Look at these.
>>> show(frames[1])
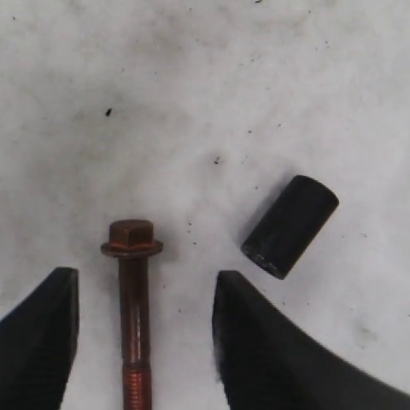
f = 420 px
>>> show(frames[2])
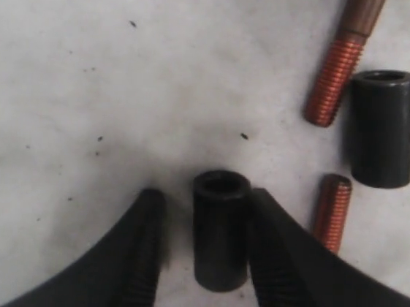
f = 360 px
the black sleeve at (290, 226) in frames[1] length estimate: 3.6 cm
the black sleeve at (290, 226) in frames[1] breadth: 1.7 cm
